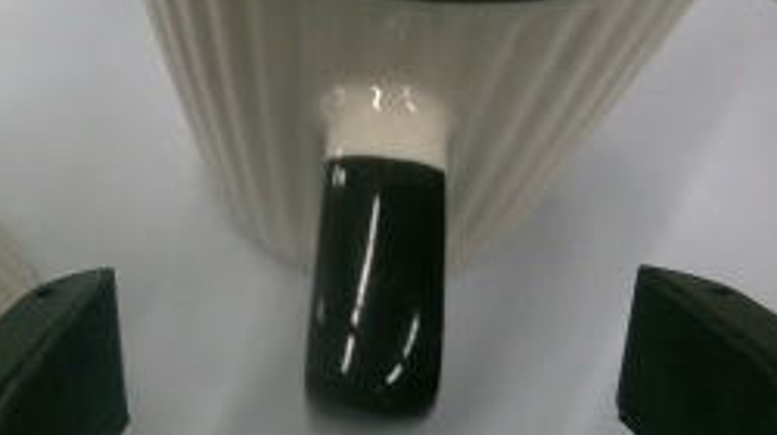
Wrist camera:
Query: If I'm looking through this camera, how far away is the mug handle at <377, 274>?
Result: The camera is 7.2 centimetres from the mug handle at <377, 274>.
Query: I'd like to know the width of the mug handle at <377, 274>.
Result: 1.4 centimetres wide.
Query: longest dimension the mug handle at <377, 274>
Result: It comes to about 3.8 centimetres.
